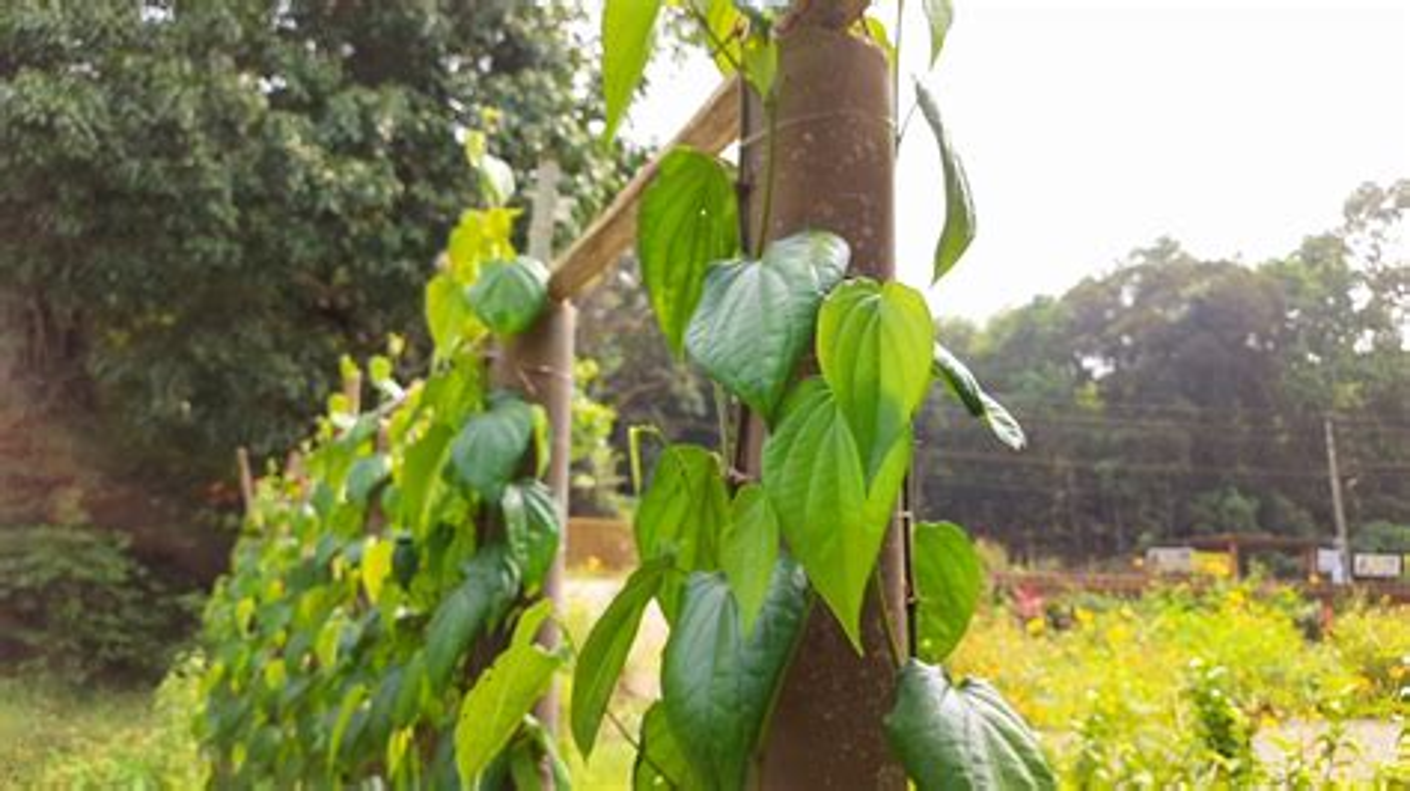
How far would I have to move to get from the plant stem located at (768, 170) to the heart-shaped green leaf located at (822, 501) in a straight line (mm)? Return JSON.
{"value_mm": 255}
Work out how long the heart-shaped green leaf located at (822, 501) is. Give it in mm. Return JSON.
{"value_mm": 141}
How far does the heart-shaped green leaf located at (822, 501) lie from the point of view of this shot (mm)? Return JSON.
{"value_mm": 1019}
